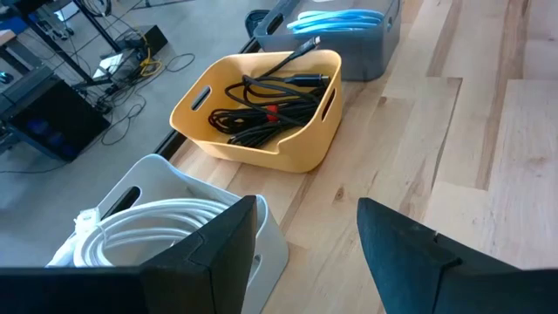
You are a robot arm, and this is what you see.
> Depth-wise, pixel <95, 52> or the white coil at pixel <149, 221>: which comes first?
the white coil at pixel <149, 221>
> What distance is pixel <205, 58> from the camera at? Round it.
around 296 centimetres
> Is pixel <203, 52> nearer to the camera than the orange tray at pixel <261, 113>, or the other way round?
the orange tray at pixel <261, 113>
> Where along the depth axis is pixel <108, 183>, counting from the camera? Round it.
around 214 centimetres
